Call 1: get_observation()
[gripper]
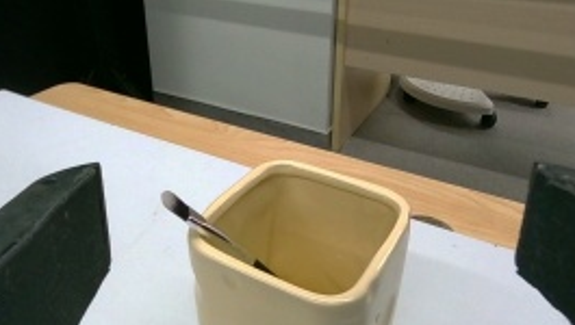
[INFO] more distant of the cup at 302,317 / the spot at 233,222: The spot at 233,222
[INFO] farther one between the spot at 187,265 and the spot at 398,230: The spot at 187,265
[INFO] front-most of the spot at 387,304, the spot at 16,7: The spot at 387,304
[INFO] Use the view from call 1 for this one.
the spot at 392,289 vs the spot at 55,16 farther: The spot at 55,16
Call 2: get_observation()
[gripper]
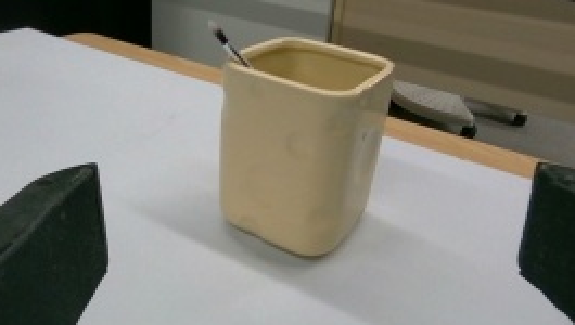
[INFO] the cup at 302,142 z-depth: 9 inches
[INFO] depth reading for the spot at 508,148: 74 inches
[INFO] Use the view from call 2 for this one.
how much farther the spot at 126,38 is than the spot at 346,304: 54 inches
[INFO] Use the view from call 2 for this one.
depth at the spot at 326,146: 9 inches
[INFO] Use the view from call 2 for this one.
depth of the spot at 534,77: 51 inches
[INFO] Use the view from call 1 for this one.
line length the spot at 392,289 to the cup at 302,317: 2 inches
